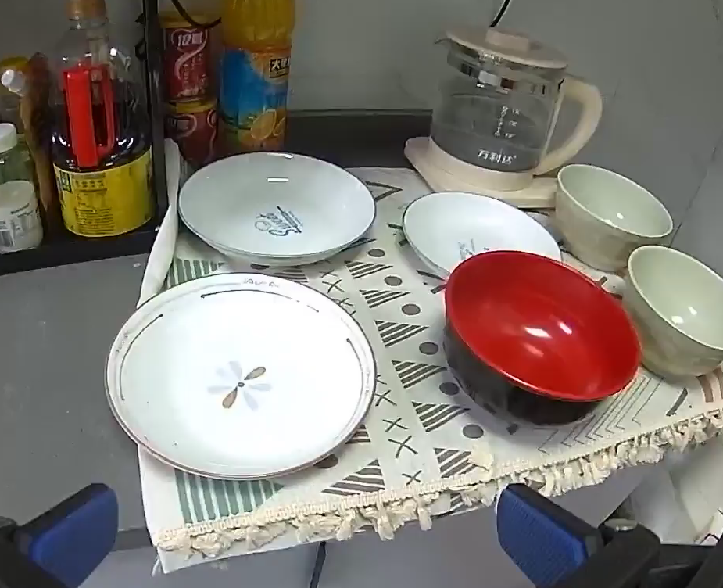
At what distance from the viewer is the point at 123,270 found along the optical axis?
51.7 centimetres

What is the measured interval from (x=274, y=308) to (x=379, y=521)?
0.192m

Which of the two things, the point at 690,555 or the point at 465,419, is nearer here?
the point at 690,555

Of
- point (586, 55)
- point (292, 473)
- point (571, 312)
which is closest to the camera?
point (292, 473)

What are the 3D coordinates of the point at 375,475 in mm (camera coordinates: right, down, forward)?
(11, 124, 387)

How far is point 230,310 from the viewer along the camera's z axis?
469 millimetres

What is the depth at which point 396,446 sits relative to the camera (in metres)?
0.406

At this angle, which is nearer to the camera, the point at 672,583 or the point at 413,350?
the point at 672,583

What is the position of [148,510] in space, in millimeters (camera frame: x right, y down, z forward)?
(-137, 139, 338)

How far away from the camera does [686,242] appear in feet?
3.920

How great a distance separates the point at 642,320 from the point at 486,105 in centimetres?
28.7

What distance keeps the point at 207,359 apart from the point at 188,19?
35.1 cm

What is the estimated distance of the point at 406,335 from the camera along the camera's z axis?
499 millimetres

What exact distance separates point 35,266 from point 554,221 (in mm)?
590

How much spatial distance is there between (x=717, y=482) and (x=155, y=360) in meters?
0.901

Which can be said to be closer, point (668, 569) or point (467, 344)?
point (668, 569)

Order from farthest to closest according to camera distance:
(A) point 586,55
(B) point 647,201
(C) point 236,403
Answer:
(A) point 586,55, (B) point 647,201, (C) point 236,403

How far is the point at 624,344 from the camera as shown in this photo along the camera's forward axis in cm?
43.1

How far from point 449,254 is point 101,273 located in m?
0.345

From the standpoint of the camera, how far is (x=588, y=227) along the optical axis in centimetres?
59.0

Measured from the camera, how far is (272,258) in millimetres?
512

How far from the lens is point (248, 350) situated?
449 mm

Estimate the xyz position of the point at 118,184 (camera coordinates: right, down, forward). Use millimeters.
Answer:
(-215, -102, 484)
